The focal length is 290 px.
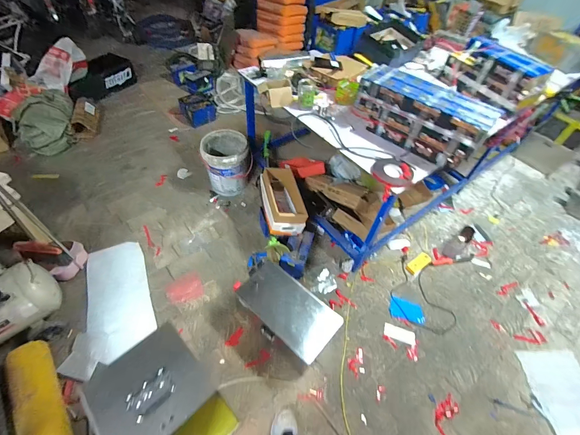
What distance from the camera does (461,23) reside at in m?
2.042

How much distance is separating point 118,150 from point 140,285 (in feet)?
3.464

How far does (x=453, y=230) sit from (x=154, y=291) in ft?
6.240

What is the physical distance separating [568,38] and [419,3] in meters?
0.992

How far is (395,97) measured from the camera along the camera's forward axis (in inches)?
48.16

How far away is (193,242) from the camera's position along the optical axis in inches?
68.71

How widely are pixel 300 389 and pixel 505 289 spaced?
1329mm

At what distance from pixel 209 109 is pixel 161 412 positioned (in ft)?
7.383

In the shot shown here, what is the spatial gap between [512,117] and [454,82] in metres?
0.363

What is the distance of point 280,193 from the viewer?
69.44 inches

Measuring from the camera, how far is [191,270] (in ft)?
5.405

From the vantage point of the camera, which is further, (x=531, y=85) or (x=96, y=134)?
(x=96, y=134)

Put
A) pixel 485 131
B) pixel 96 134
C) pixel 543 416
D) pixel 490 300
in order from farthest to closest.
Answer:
pixel 96 134 → pixel 490 300 → pixel 543 416 → pixel 485 131

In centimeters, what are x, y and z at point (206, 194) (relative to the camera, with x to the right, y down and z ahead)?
(-57.0, -15.3, 194.2)

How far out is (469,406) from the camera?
4.372ft

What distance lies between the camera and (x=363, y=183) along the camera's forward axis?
2.003 meters

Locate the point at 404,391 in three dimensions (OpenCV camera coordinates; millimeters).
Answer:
(525, 801, 1351)

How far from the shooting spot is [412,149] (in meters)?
1.310

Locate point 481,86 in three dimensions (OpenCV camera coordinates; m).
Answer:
(1.012, -0.694, 1.555)

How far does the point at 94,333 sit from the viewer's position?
4.554ft

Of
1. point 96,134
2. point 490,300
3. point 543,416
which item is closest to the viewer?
point 543,416

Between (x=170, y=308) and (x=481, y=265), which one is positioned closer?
(x=170, y=308)
